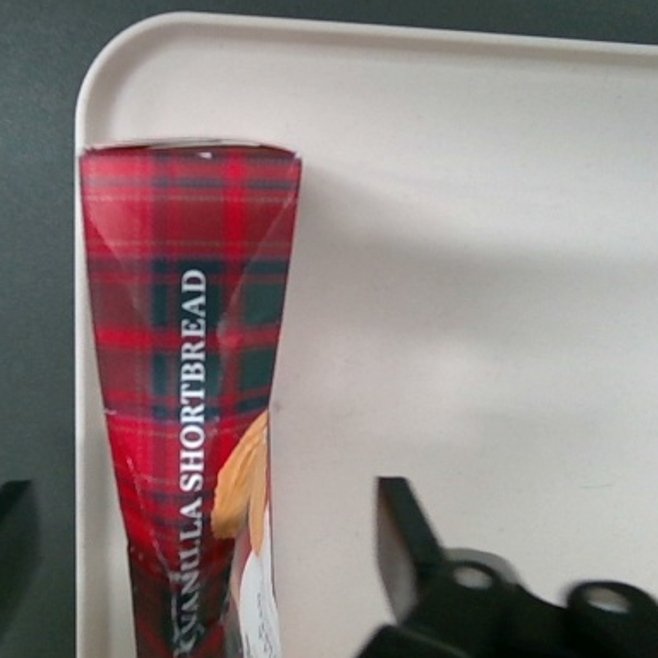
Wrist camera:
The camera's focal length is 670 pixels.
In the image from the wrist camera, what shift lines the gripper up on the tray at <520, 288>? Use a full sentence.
Depth aside, aligning with the tray at <520, 288> needs a move of 108 mm to the right and 37 mm up.
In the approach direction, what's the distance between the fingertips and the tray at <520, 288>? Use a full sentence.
The forward offset of the tray at <520, 288> from the gripper's fingertips along the tool axis is 77 mm.
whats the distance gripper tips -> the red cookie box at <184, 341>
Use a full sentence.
The separation between the fingertips and the red cookie box at <184, 341> measures 63 mm.
